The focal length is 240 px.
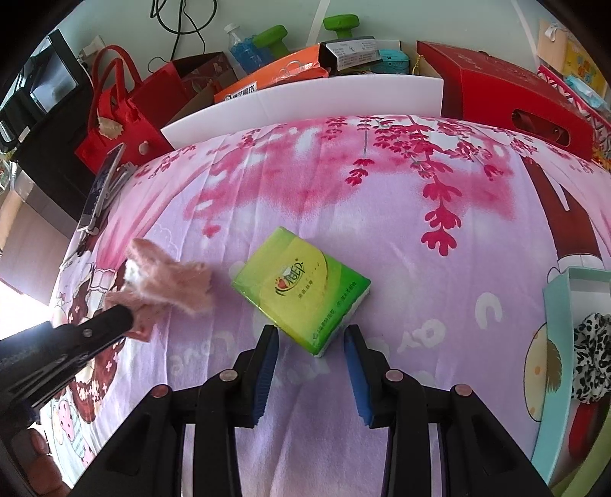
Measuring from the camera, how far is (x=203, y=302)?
0.438 ft

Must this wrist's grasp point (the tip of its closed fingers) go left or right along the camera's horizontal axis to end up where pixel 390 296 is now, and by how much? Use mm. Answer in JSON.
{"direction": "right", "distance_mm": 44}

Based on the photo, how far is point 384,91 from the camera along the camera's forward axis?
199mm

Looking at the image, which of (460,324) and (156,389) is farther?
(460,324)

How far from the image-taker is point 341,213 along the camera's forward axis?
0.156m

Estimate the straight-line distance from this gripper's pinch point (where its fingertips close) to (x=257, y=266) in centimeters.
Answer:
4.9

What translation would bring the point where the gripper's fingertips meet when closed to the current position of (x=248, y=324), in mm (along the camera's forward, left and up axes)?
(8, 38, 4)

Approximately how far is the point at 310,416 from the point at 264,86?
13.68 inches

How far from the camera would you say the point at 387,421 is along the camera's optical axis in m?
0.064

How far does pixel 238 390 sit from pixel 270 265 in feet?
0.234

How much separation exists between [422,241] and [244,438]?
159mm

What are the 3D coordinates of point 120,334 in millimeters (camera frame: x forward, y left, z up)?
(110, 121, -41)

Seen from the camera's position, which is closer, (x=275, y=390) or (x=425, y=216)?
(x=275, y=390)

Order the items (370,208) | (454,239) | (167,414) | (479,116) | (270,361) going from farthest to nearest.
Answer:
(479,116) → (370,208) → (454,239) → (270,361) → (167,414)

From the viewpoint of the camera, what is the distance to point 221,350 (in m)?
0.133

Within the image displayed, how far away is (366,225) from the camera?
148 mm

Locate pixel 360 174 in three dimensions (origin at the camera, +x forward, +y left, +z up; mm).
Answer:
(169, -39, 74)

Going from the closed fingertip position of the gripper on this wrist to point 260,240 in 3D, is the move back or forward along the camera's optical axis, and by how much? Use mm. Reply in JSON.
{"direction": "forward", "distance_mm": 33}

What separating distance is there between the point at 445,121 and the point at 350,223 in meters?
0.180

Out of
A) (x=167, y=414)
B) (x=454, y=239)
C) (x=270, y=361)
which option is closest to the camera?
(x=167, y=414)

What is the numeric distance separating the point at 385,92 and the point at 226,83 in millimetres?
418

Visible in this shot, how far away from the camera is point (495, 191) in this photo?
0.135 m

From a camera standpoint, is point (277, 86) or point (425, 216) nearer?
point (425, 216)

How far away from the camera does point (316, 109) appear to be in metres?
0.233

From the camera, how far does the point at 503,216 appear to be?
0.126 m

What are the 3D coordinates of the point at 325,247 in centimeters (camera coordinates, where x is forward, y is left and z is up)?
(14.8, -1.0, 1.4)

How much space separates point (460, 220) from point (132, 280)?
0.717 feet
